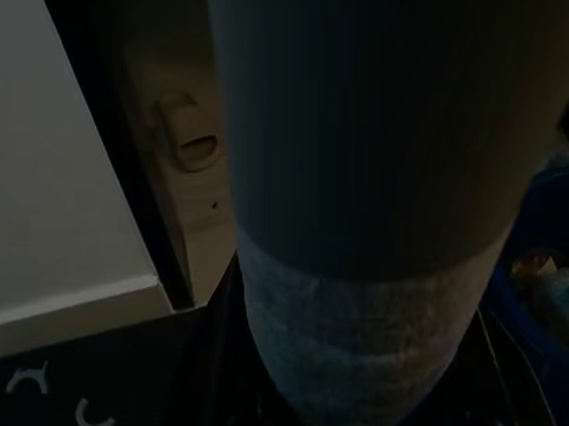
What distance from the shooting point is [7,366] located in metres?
0.82

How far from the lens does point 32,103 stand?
1.830 feet

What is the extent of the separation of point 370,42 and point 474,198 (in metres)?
0.02

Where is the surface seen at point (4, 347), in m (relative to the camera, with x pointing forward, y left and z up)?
(0.823, 0.401, -0.193)

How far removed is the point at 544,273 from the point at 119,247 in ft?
1.73

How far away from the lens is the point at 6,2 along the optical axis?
1.577 feet

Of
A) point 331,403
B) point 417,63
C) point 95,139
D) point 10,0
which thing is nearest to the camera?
point 417,63

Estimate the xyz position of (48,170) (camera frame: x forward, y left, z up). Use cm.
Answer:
(62.3, 25.9, 4.7)

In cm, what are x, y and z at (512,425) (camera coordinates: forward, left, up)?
(6.1, -2.5, -2.3)

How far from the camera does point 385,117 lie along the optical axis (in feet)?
0.15

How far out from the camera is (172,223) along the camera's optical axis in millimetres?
824

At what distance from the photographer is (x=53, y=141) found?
1.955 ft

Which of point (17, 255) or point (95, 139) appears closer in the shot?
point (95, 139)

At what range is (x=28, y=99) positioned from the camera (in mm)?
553

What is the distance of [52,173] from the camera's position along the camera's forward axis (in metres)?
0.63

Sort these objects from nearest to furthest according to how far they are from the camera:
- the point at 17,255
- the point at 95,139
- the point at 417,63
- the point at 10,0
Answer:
the point at 417,63
the point at 10,0
the point at 95,139
the point at 17,255

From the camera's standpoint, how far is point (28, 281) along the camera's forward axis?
75.4 cm

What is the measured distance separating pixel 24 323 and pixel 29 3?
481mm

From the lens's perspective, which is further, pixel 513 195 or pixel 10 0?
pixel 10 0

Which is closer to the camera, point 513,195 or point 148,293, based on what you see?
point 513,195

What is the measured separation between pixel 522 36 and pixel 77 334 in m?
0.88

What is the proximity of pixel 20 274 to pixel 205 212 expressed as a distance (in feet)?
1.09

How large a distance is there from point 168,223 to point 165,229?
0.145 feet
